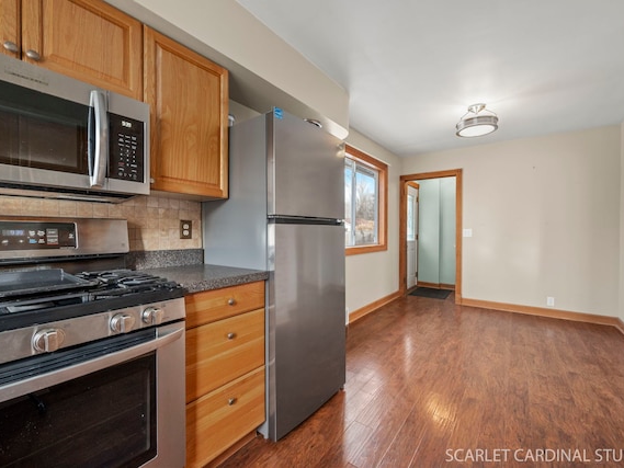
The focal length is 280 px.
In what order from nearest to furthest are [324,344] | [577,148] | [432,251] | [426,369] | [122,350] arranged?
[122,350] < [324,344] < [426,369] < [577,148] < [432,251]

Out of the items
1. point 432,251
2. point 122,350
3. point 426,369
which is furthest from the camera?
point 432,251

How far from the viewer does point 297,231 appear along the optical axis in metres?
1.57

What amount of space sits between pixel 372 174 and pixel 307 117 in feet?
7.10

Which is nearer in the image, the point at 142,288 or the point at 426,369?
the point at 142,288

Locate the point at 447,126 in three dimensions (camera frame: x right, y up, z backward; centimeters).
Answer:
(168, 132, -336)

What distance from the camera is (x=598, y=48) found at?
1.87 m

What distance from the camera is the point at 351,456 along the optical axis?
55.1 inches

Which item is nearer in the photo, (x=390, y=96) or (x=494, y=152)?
(x=390, y=96)

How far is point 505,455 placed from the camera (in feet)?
4.53

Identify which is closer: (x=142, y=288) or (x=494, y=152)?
(x=142, y=288)

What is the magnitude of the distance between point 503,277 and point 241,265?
3.93m

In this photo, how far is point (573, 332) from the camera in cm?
304

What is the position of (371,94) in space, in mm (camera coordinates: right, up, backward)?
(566, 1319, -2617)

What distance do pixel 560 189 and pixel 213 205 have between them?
4266mm

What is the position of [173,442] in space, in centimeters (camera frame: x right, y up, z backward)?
(-54, -82, -110)

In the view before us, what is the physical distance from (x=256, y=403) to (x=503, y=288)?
390cm

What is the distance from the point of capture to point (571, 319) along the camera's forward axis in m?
3.45

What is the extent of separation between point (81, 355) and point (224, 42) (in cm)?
157

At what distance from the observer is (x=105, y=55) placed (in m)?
1.20

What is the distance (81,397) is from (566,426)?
2380mm

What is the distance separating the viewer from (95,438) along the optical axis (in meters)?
0.93

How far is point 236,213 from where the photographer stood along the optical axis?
164cm
